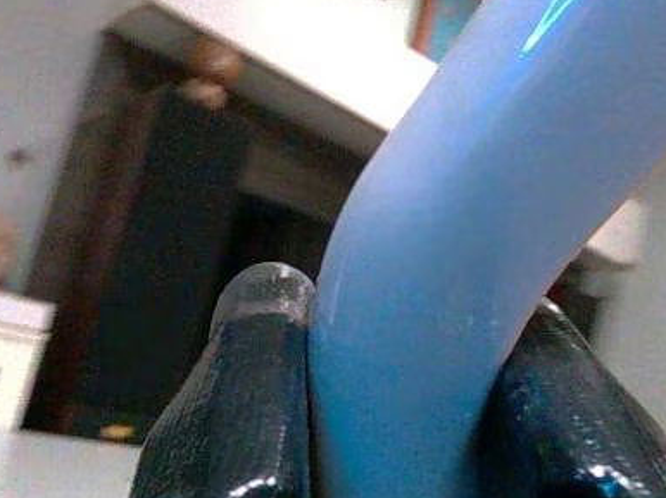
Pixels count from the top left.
Q: Could you estimate how far the spot at pixel (463, 105) is from the camera (mm)?
A: Approx. 66mm
Q: Give me the range from the camera to the spot at pixel (539, 293). Answer in mm.
A: Approx. 70mm
Q: What's the range from the camera to the spot at pixel (437, 440) (mm)?
A: Approx. 71mm
Q: distance camera the spot at pixel (513, 56)
Answer in mm.
A: Approx. 64mm
Q: Can you tell how far the spot at pixel (402, 174) is from the camera (mm)?
A: Approx. 68mm
Q: Quick one: depth of the spot at pixel (414, 362) (mm)?
A: Approx. 68mm
Q: Work out how far the spot at pixel (539, 293) is from the spot at pixel (513, 56). Answer in mm.
A: Approx. 23mm
Q: Distance of the spot at pixel (375, 431) from the lens (mm)?
A: Approx. 70mm
